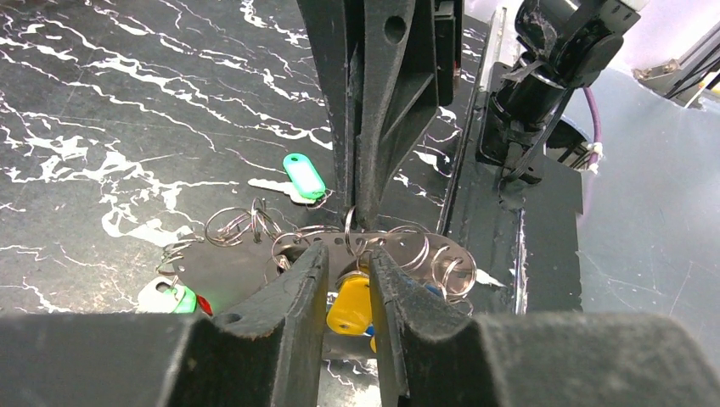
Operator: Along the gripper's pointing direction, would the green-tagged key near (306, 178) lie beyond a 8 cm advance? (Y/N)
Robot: Y
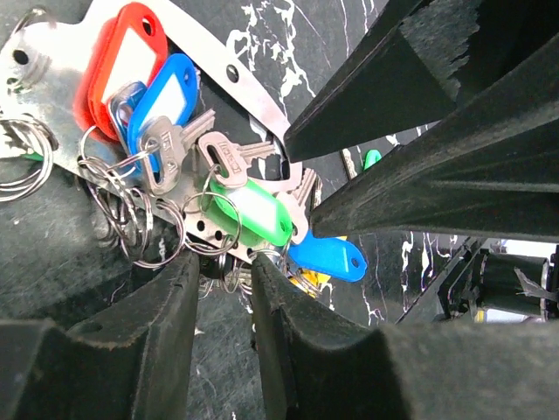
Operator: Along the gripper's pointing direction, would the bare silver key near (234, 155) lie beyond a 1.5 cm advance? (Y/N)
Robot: Y
